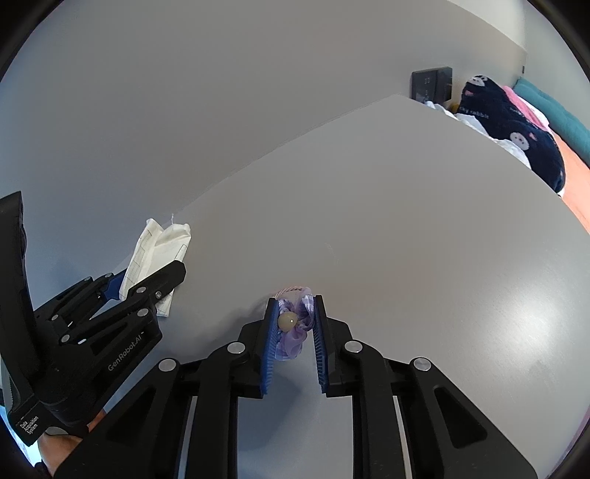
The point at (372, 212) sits 173mm from the camera.
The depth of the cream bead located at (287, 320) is 113mm.
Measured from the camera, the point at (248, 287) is 162mm away.
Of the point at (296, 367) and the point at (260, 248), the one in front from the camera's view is the point at (296, 367).
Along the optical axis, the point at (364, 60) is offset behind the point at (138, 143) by 56mm.
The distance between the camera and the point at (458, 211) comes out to 155mm.
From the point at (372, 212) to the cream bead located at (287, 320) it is 111mm.
